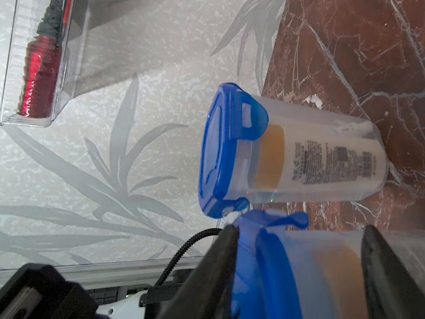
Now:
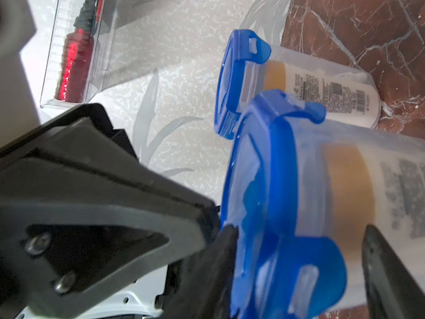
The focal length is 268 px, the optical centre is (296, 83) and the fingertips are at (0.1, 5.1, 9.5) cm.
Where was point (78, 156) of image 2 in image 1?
out of view
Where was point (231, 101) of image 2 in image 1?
[219, 188]
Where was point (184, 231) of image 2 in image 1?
out of view
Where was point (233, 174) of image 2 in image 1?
out of view
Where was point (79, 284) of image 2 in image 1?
out of view
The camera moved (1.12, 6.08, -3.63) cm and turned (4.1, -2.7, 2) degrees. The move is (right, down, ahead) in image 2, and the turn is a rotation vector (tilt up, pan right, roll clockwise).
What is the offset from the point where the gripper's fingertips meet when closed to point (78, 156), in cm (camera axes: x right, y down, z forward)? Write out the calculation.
In image 1: out of view, so can't triangulate
Estimated depth ~ 11.4 cm
Right of the camera ~ -9.3 cm
Down from the camera ~ 2.9 cm
Offset = (right, down, depth) - fingertips = (-9.3, 2.9, 11.4) - (0.1, 5.1, 9.5) = (-9.4, -2.2, 1.9) cm
Would closing now pinch that exact spot? no
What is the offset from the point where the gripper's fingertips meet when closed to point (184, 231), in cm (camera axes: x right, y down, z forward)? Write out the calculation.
In image 1: out of view, so can't triangulate
Estimated depth ~ 10.3 cm
Right of the camera ~ -4.3 cm
Down from the camera ~ 5.3 cm
Offset = (right, down, depth) - fingertips = (-4.3, 5.3, 10.3) - (0.1, 5.1, 9.5) = (-4.4, 0.2, 0.8) cm
Would closing now pinch that exact spot? maybe
